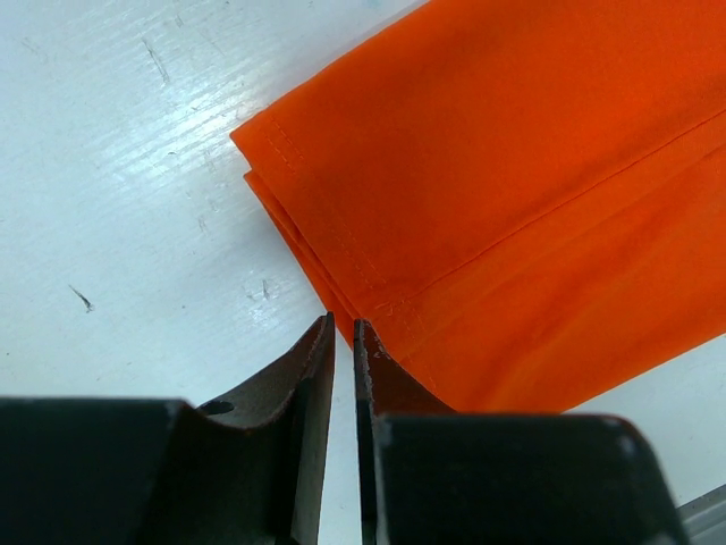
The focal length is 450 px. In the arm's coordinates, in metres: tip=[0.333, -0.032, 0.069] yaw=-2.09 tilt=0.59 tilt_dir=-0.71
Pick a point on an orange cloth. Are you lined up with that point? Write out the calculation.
Orange cloth: at (495, 184)
Spot straight below the gripper: (334, 279)
Offset right in the picture ≈ 0.071 m
Offset up in the picture ≈ 0.043 m
Picture right, in the arm's axes = (cos(yaw), sin(yaw)) = (cos(-2.09), sin(-2.09)) = (-0.496, -0.868)
Picture up, in the arm's axes = (-sin(yaw), cos(yaw)) = (0.868, -0.496)
Move = offset right × picture right + offset up × picture up = 0.071 × (-0.496, -0.868) + 0.043 × (0.868, -0.496) = (0.002, -0.083) m
Goal = tip + move = (0.333, -0.032) + (0.002, -0.083) = (0.335, -0.115) m
Length of the move = √(0.002² + (-0.083)²) = 0.083 m
Lined up (within 0.02 m)? 0.083 ≥ 0.02, so no
